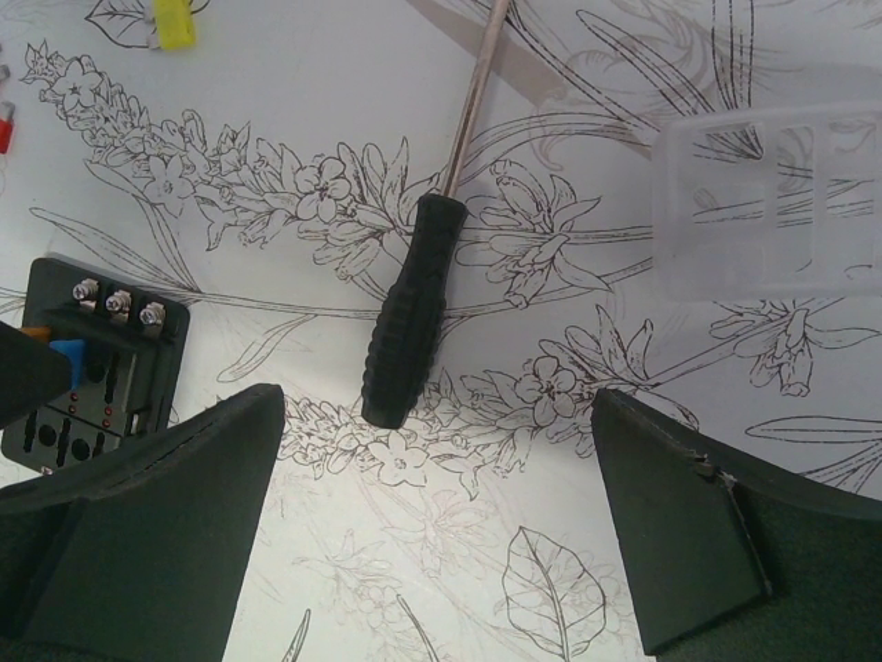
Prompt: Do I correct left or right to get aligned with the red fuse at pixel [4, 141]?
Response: Aligning the TCP with the red fuse at pixel [4, 141] requires a shift to the left.

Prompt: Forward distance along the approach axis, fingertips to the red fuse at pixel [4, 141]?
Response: In the gripper's forward direction, the gap from the tips to the red fuse at pixel [4, 141] measures 11cm.

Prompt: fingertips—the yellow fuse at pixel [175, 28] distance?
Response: From the fingertips, the distance to the yellow fuse at pixel [175, 28] comes to 16cm.

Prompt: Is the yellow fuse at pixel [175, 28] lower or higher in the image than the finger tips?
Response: The yellow fuse at pixel [175, 28] is higher in the image.

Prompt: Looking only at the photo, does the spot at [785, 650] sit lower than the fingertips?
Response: Yes.

